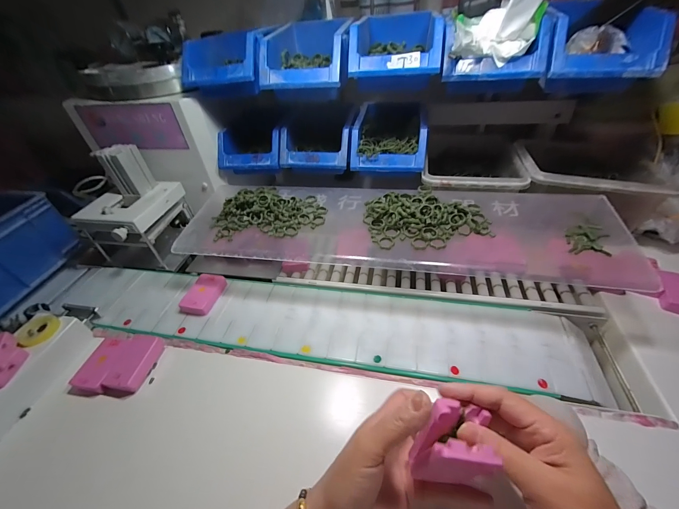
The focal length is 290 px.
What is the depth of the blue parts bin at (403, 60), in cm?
43.9
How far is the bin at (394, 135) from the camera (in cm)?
53.5
